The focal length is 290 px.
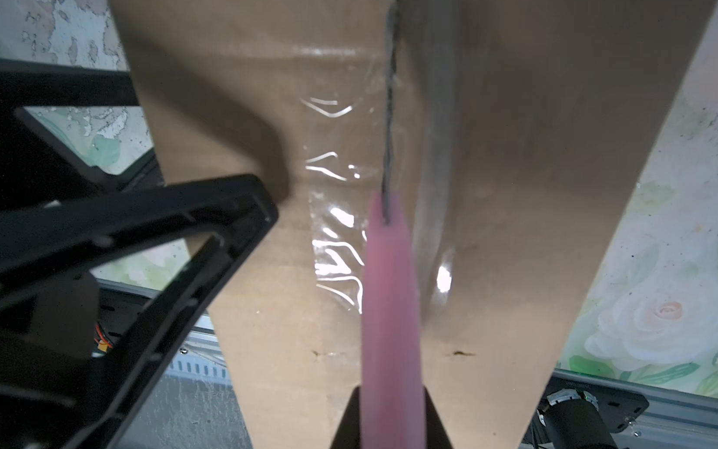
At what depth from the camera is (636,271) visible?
0.26 meters

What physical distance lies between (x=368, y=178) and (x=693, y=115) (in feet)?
0.92

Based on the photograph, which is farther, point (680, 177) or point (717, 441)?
point (717, 441)

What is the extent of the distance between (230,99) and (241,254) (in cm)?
4.5

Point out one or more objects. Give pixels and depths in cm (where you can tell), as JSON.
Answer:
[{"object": "brown cardboard express box", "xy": [526, 186], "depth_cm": 9.2}, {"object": "pink plastic utility knife", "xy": [388, 285]}]

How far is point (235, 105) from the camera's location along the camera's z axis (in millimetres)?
95

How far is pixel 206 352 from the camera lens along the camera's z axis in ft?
1.24

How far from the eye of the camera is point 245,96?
0.09 meters

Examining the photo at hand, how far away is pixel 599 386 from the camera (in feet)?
1.09

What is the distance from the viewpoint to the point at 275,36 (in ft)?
0.27

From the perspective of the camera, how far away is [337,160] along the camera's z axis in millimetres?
98

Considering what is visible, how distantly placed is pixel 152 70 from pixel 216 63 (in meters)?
0.02

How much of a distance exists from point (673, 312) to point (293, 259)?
15.81 inches

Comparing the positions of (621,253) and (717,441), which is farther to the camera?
(717,441)

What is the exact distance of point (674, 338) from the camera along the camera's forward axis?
294mm

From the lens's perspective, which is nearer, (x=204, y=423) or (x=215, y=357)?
(x=215, y=357)

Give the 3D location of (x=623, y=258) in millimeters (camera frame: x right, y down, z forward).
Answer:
(256, 30, 260)

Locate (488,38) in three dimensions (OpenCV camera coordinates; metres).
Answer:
(0.034, -0.045, 0.075)
